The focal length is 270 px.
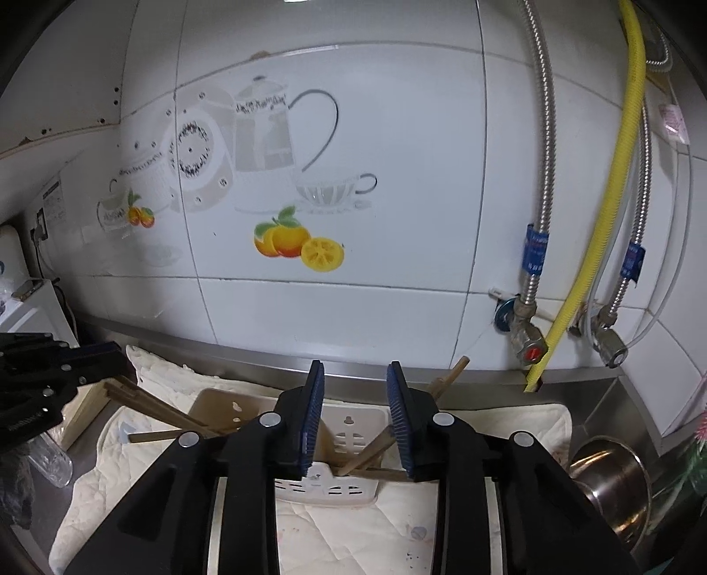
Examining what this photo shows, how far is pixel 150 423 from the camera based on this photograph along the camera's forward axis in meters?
0.331

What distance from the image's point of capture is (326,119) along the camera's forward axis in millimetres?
208

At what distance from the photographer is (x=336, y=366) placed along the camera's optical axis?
13.41 inches

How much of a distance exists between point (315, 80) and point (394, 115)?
3.23 inches

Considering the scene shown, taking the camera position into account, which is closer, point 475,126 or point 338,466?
point 475,126

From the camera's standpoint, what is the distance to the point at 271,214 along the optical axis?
10.33 inches

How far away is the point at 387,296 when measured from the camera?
290 millimetres

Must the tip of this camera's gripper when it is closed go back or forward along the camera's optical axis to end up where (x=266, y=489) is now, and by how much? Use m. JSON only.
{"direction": "back", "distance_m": 0.081}

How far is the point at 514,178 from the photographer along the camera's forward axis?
20.4 cm

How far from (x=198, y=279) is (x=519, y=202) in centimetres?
38.5

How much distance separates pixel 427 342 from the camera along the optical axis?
1.019 feet

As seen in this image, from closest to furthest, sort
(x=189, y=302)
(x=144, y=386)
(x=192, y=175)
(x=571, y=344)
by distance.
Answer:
(x=192, y=175) < (x=571, y=344) < (x=189, y=302) < (x=144, y=386)

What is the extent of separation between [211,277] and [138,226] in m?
0.152

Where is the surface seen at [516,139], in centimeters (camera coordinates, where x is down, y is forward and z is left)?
(-14.8, 18.5, -15.1)

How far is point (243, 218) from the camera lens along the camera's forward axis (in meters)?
0.269

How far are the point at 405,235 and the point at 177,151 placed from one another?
279mm

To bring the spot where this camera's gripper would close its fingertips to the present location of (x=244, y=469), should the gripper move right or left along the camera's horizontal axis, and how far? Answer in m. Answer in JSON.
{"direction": "left", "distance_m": 0.028}

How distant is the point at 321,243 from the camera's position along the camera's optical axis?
0.271 metres

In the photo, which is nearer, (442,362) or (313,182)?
(313,182)

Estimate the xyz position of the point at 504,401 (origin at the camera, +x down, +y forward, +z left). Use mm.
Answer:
(136, 309, -206)

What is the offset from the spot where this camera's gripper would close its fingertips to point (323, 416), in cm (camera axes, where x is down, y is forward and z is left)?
(8.3, 13.3, 3.1)

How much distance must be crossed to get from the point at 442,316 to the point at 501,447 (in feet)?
0.771

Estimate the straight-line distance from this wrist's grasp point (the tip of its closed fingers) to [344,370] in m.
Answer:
0.212

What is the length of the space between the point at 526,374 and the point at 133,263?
60.4 centimetres

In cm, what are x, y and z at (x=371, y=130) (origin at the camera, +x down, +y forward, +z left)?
(-15.1, 20.8, -1.7)

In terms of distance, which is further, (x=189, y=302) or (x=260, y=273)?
(x=189, y=302)

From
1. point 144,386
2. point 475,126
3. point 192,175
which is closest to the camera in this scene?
point 475,126
